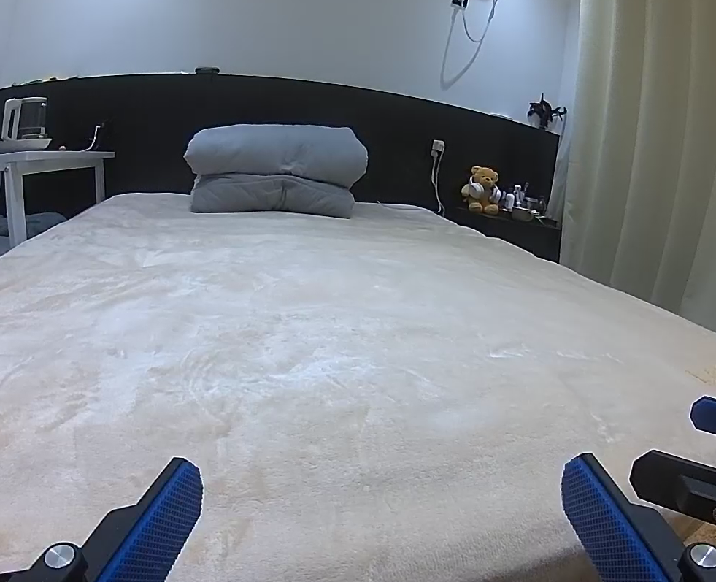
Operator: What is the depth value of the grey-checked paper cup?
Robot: This photo doesn't show any grey-checked paper cup.
Operator: Tell me the distance from the camera to the teddy bear.
Robot: The teddy bear sits about 2.24 m away.
Operator: folded grey quilt visible? Answer yes or no.
Robot: Yes
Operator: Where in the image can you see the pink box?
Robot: I can't answer that: there isn't a pink box in the photo.
